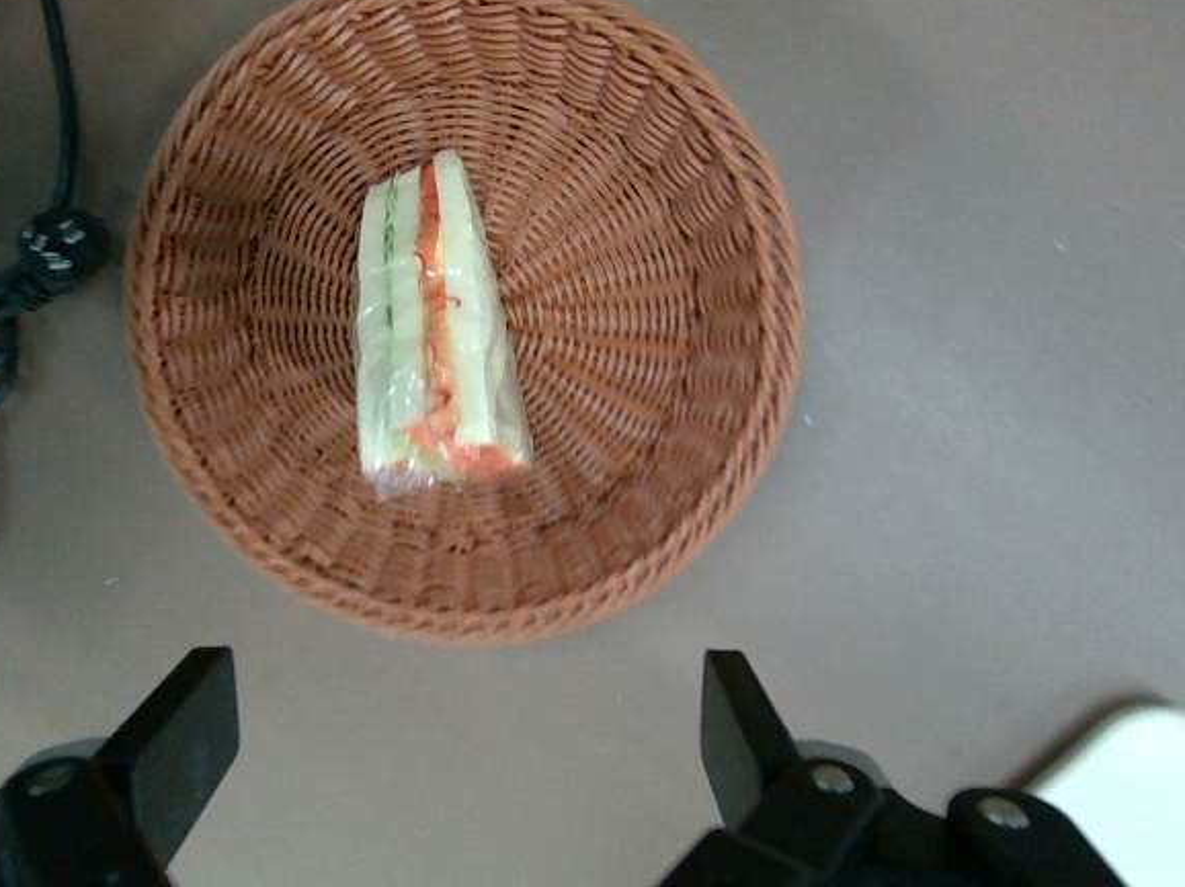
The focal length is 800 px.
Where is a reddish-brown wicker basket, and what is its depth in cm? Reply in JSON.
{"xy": [693, 418], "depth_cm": 37.0}
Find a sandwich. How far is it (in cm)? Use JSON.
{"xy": [431, 332], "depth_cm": 29.1}
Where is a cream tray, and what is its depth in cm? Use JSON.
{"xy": [1128, 783], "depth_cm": 42.0}
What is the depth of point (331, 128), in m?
0.366
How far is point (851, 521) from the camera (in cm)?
40.4
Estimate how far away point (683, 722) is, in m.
0.432
